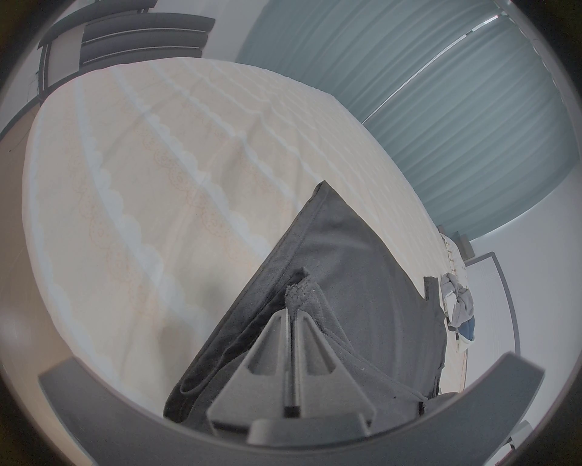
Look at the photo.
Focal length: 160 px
Prompt: is the spot at pixel (195,316) closer than 20 centimetres to the camera
True or false?
Response: True

Prompt: Report the depth value at the spot at pixel (201,257). Report lengths in centimetres.
Response: 10.6 centimetres

Prompt: Tell me how far into the scene the spot at pixel (199,241) sits, measured from the camera. Report lengths in centimetres.
Response: 10.9 centimetres

Prompt: distance from camera to the spot at pixel (377,348), in centimetres?
Response: 15.6 centimetres

Prompt: How much distance separates the camera from the spot at pixel (375,277), in centimetres?
Response: 20.6 centimetres

Prompt: Looking at this photo, what's the depth of the spot at pixel (273,139), in centimetres?
Response: 21.9 centimetres

Prompt: Say the depth of the spot at pixel (301,138). Report lengths in centimetres.
Response: 27.0 centimetres

